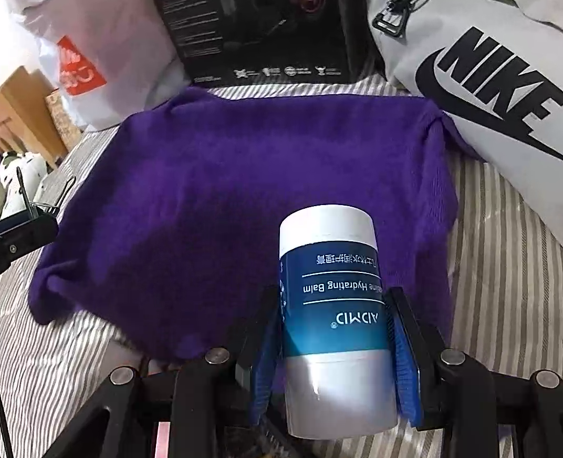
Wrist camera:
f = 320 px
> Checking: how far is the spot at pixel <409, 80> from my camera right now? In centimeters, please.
22.6
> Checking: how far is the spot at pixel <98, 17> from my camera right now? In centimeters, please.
25.7
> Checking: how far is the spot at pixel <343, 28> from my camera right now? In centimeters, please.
25.5
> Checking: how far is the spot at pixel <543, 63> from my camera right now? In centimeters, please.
11.3
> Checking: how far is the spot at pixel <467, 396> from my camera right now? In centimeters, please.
5.7
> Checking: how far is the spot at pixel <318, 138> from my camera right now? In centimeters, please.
26.1
